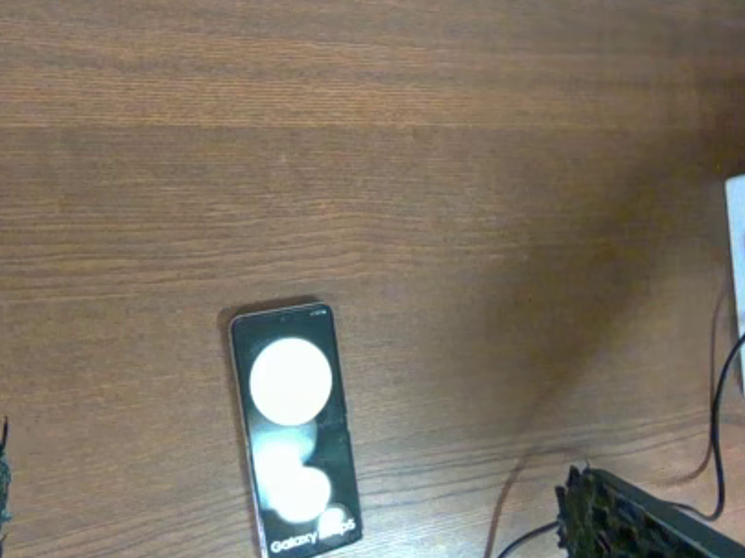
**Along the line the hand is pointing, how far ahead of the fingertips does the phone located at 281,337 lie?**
The phone located at 281,337: 26.5 centimeters.

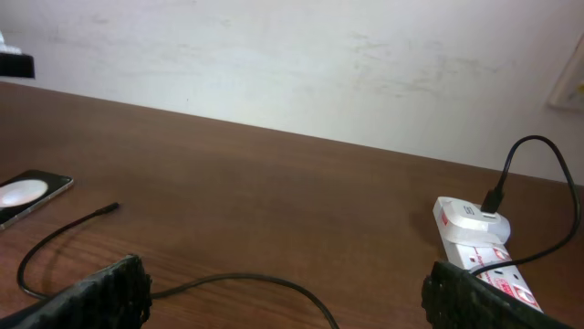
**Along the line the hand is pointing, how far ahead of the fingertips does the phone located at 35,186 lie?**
The phone located at 35,186: 25.5 centimeters.

